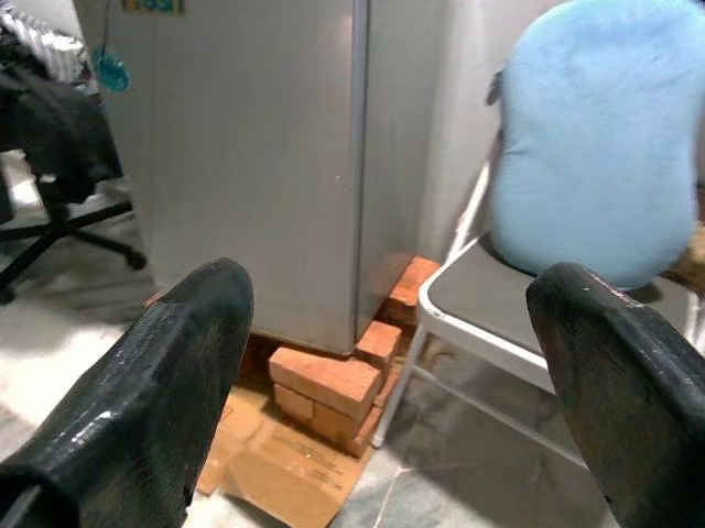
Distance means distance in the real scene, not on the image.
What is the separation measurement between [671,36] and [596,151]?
6.85 inches

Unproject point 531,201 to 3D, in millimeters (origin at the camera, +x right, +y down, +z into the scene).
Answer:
(301, -93, 740)

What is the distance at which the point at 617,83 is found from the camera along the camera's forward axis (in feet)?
2.15

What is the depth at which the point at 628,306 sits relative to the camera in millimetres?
74

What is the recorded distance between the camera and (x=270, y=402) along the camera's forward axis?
1005 millimetres

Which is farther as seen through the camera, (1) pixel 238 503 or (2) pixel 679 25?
(1) pixel 238 503

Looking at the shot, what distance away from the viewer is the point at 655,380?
6.2 cm

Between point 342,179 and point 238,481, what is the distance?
2.027 feet

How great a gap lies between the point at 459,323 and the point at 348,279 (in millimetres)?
204

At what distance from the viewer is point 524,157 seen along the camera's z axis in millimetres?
738

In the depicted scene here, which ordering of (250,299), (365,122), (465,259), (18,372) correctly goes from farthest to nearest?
(18,372) > (465,259) > (365,122) > (250,299)

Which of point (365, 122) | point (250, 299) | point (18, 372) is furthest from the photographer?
point (18, 372)

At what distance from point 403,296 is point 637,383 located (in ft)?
3.16

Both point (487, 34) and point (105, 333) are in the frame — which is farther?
point (105, 333)

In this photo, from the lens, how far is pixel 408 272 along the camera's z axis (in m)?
1.10

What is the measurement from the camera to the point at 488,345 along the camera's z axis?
0.62 metres

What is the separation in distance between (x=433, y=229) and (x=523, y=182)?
1.376 ft

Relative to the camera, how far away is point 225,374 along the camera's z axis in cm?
8.6

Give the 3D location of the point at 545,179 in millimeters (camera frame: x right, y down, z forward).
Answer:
(318, -127, 723)

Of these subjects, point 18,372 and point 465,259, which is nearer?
point 465,259

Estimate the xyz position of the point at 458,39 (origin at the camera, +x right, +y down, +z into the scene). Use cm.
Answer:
(22.0, -44.7, 90.5)

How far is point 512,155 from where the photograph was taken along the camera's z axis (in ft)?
2.47

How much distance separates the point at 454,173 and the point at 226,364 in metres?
1.02
